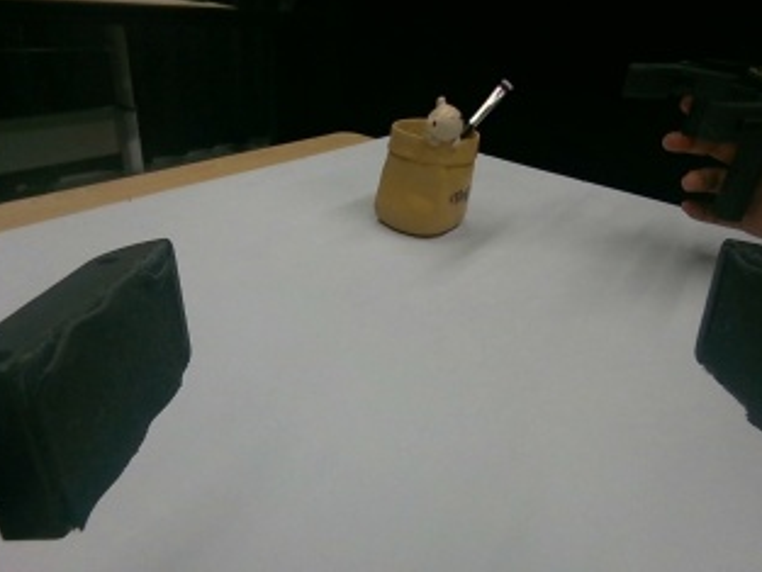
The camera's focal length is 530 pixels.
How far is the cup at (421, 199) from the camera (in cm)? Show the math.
Real span ~ 7.4 cm
Endpoints: (413, 235), (434, 143)
Span in the image = sqrt((434 - 413)**2 + (235 - 143)**2) = 94 px
Distance from the camera = focal length * real span / span in the image = 530 * 7.4 / 94 = 41.7 cm
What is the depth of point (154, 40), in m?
1.90
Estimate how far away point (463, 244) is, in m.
0.43
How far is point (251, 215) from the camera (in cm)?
43.0
